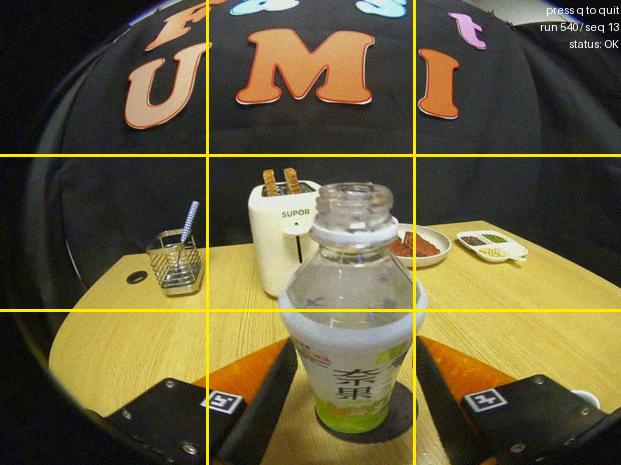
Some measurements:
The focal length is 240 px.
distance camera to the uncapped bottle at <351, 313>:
8.1 centimeters
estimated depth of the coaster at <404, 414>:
13.1 centimeters
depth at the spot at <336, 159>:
55.6 centimeters
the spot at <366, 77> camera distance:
48.5 centimeters
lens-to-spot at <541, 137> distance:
57.2 centimeters
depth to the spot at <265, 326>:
27.4 centimeters
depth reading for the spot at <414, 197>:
61.8 centimeters
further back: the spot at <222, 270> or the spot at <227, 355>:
The spot at <222, 270>
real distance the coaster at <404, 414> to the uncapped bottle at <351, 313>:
15.3 centimeters
